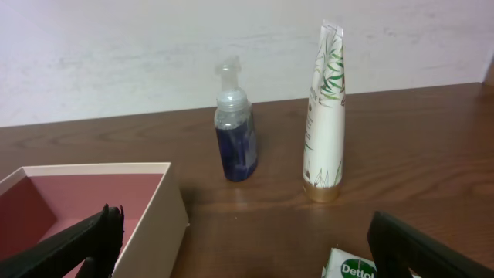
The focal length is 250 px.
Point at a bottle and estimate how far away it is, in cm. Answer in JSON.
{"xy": [234, 120], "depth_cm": 32.6}
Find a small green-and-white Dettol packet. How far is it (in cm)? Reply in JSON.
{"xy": [347, 266], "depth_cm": 21.6}
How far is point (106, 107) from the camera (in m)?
0.60
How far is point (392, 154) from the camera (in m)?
0.39
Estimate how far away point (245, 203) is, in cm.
33.3
